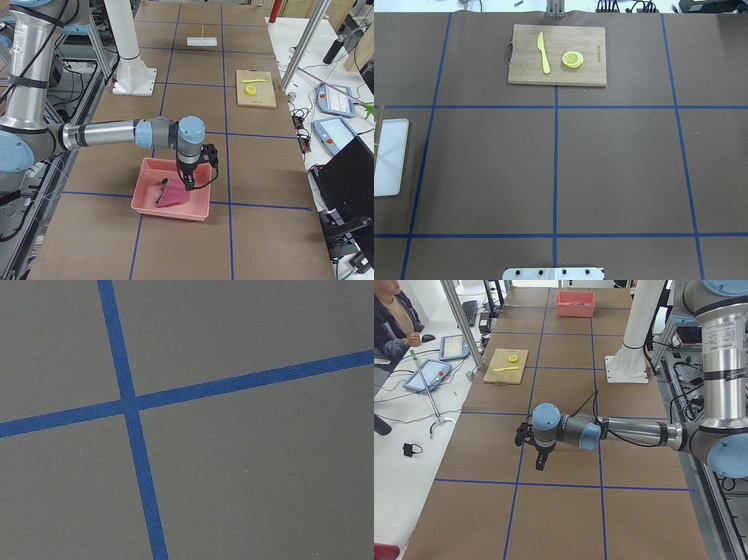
(1) Report the point-to-point distance between the spot at (236, 304) and the spot at (130, 510). In cm, please.
Solution: 15.9 centimeters
(2) Report the point-to-point distance between the spot at (163, 496) and the spot at (232, 476). In cm, please.
Solution: 4.9 centimeters
(3) Report the point-to-point distance between the spot at (203, 409) and the spot at (74, 462). In cm, please.
Solution: 9.2 centimeters
(4) What's the camera depth reading for the spot at (13, 497) (cm)?
Solution: 35.9 centimeters
